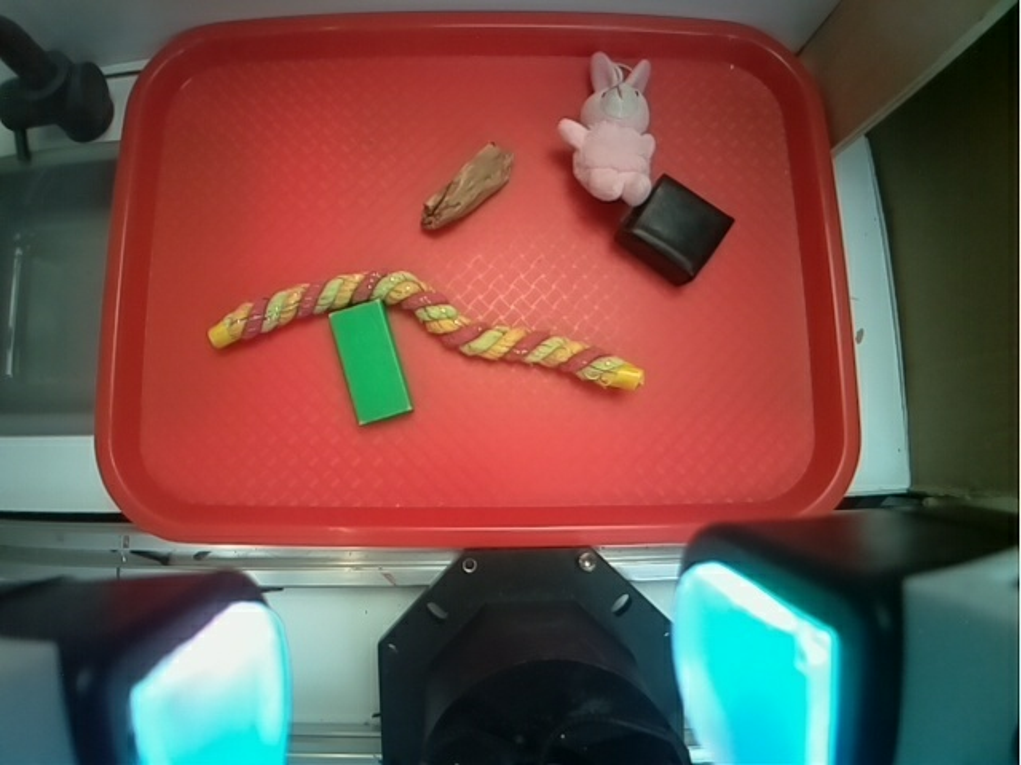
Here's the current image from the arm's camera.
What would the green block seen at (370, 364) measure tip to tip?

6.0 centimetres

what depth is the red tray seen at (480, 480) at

27.7 centimetres

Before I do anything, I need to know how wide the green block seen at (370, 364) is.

2.9 centimetres

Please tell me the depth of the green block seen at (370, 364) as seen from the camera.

26.7 centimetres

